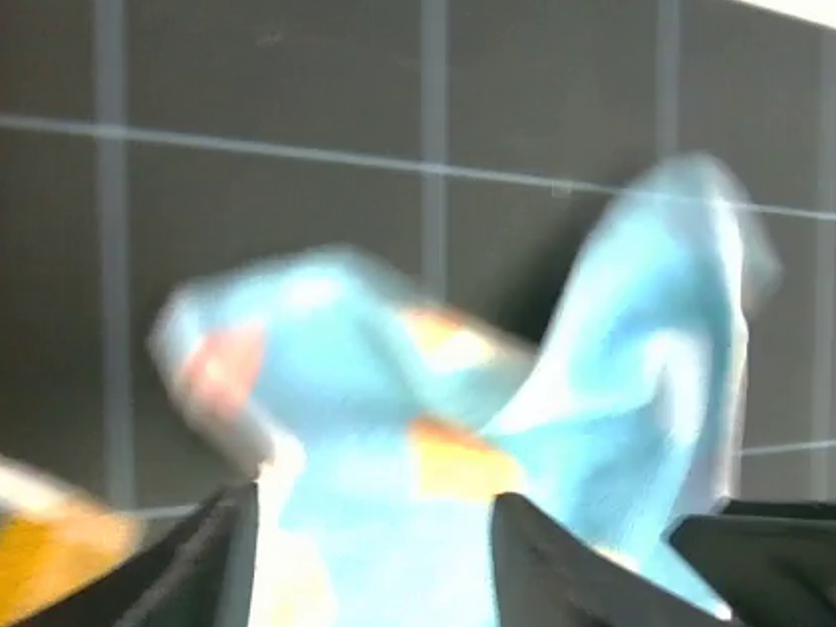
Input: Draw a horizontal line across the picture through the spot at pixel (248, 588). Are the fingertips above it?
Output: Yes.
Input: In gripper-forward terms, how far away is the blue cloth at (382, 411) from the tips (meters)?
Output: 0.080 meters.
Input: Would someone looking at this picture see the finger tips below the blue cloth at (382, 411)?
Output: Yes.
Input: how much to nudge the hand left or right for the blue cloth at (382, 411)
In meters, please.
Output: 0.001 meters right.
